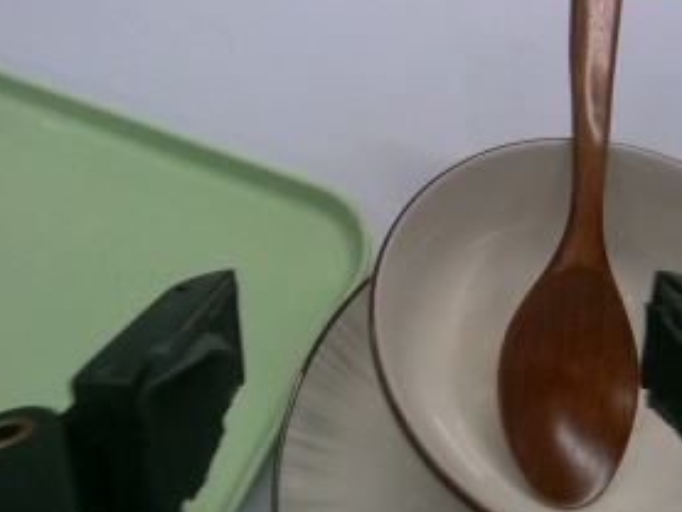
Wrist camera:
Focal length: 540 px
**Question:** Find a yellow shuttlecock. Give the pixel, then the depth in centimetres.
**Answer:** Not visible

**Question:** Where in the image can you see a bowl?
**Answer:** (454,259)

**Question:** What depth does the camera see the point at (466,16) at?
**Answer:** 31 cm

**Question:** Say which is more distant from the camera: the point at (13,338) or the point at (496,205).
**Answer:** The point at (13,338)

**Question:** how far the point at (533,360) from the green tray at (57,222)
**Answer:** 21 cm

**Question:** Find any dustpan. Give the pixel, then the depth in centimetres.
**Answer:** Not in view

